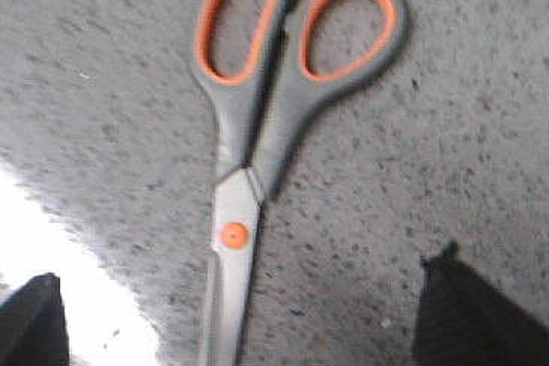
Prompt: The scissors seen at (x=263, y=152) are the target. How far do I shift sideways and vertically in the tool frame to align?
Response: Right 0.3 inches, down 1.3 inches.

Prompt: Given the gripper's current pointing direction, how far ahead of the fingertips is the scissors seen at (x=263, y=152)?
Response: 5.7 inches.

